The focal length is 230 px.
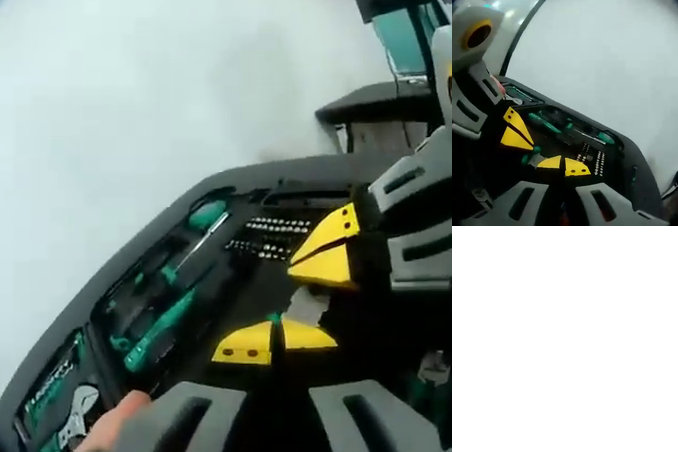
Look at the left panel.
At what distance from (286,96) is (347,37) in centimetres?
99.8

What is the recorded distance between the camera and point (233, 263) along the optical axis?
0.208 meters

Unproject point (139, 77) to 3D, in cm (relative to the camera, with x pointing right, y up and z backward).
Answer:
(-25.8, 38.4, -49.6)

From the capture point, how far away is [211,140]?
26.49 inches

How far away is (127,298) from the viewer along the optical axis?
25.5cm

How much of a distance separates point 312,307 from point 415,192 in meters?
0.091

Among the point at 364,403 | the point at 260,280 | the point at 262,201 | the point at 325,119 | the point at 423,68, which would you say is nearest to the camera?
the point at 364,403

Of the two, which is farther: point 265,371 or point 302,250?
point 302,250

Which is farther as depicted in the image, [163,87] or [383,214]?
[163,87]

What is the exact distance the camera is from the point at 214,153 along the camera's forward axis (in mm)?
687

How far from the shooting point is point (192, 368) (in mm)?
134

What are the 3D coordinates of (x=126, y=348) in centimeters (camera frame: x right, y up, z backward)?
(-9.8, -11.1, -17.9)

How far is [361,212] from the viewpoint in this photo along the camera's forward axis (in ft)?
0.363

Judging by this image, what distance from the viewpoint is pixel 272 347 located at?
8.1 cm

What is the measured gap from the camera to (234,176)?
1.727ft

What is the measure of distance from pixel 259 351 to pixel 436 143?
131mm

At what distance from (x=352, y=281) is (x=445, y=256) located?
4.8 centimetres

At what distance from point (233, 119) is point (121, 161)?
394mm

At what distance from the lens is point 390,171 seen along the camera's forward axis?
10.2 centimetres

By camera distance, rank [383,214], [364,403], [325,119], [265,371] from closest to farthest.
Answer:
[364,403]
[265,371]
[383,214]
[325,119]

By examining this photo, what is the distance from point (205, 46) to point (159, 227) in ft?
1.962

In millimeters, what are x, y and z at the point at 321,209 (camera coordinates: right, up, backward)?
(93, 16, -211)

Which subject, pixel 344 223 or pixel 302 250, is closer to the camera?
pixel 344 223
